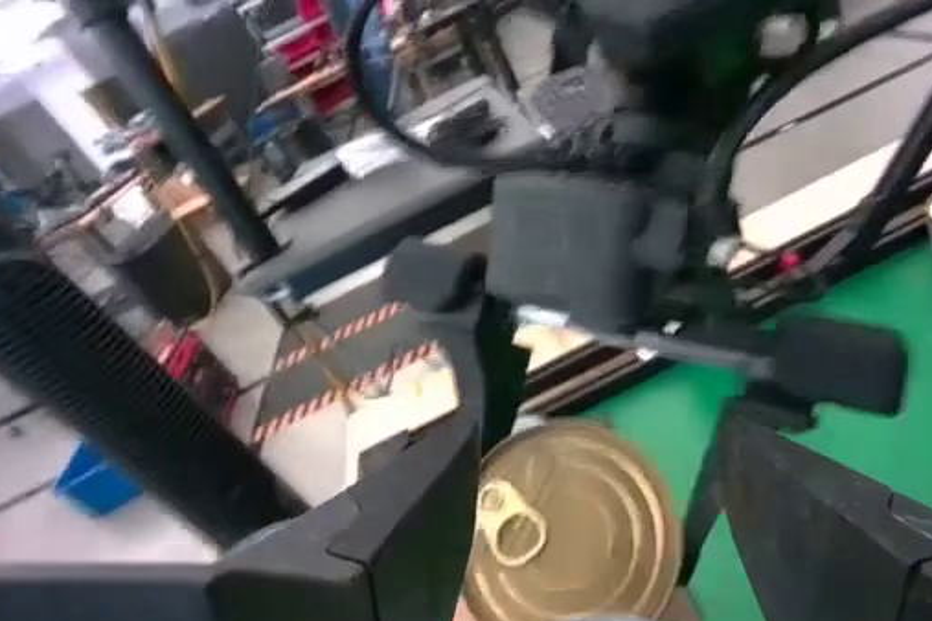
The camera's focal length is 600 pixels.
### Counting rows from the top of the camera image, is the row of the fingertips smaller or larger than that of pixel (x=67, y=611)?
The row number is smaller for the fingertips.

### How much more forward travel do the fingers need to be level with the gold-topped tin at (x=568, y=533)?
3.2 inches ahead.

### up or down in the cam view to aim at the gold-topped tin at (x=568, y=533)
Down.

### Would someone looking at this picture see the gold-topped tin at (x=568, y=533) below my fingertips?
Yes.

